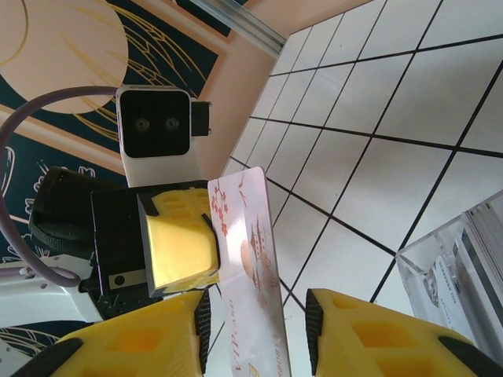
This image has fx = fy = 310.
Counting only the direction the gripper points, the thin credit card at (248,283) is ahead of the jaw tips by 1.1 centimeters.
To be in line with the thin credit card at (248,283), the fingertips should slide 0.3 centimeters left.
